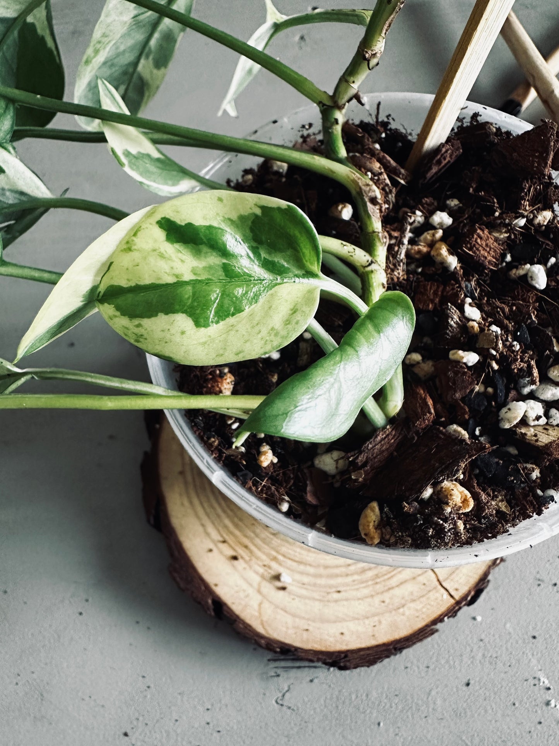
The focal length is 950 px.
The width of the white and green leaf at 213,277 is 4.0 centimeters.
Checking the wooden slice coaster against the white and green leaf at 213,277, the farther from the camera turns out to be the wooden slice coaster.
